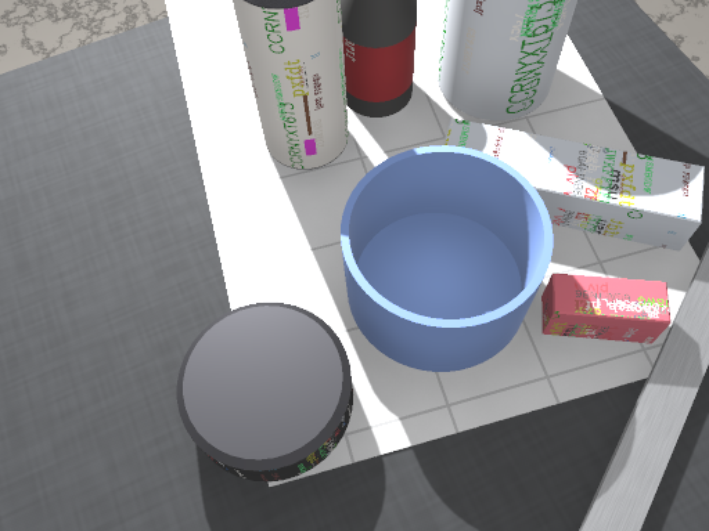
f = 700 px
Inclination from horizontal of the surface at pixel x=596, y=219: 90°
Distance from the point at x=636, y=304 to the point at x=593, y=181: 7.4 cm
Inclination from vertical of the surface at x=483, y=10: 0°
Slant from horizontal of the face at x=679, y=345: 0°
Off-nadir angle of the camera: 28°
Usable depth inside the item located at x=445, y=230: 5.8 cm
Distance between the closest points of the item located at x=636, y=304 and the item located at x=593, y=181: 3.8 cm
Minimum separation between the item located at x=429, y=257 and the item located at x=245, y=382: 1.7 cm
